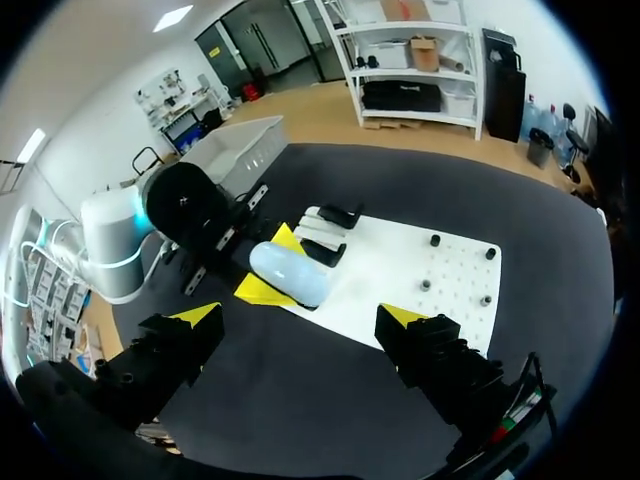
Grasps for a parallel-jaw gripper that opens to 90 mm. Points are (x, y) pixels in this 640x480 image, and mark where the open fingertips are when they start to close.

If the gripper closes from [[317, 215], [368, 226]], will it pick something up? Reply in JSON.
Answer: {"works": true}

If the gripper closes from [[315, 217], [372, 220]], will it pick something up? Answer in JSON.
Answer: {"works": true}

